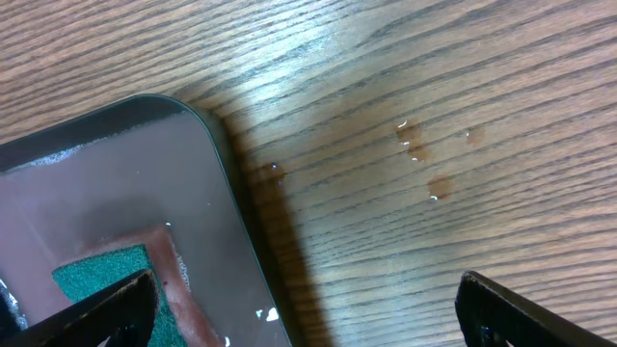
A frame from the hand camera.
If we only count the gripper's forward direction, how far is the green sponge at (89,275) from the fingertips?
Roughly 5.8 centimetres ahead of the tips.

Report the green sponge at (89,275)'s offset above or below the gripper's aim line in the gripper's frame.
Go 5.0 centimetres down.

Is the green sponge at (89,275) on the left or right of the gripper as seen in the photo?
That's left.

